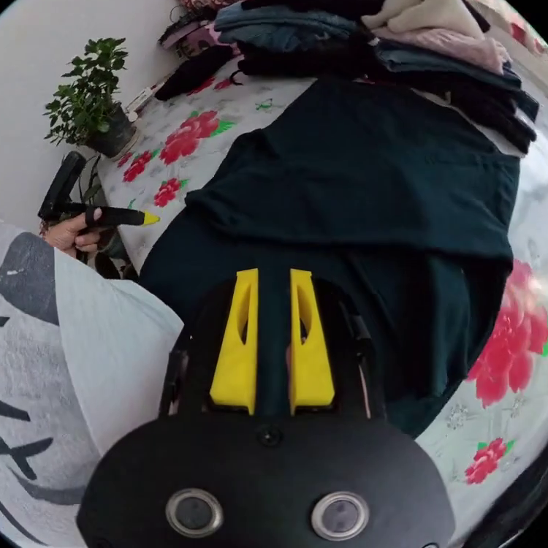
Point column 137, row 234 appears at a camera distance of 17.7 in.
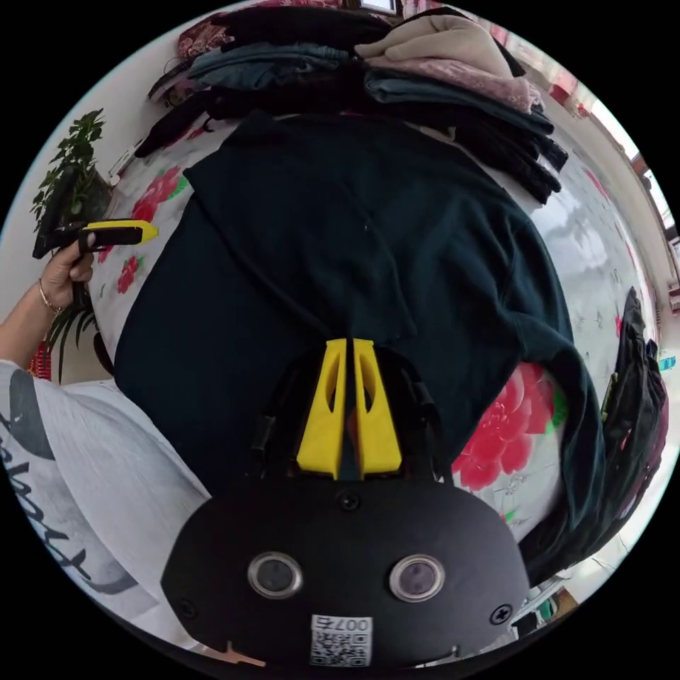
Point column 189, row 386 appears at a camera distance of 9.2 in.
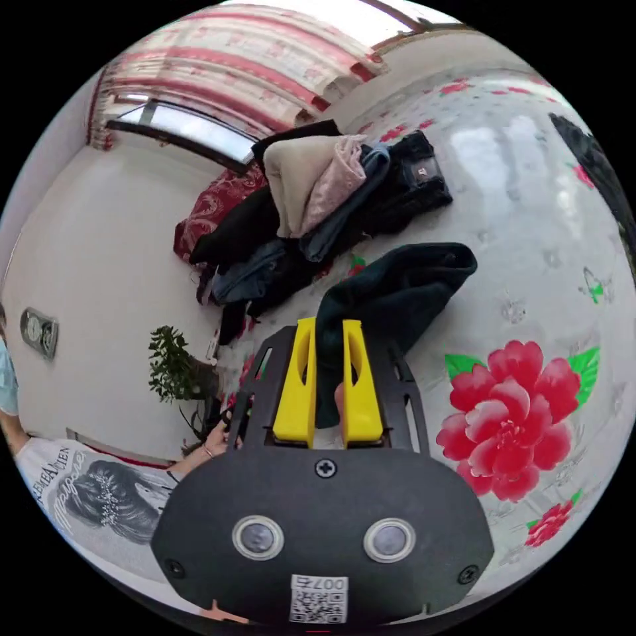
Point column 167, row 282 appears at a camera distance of 48.6 in.
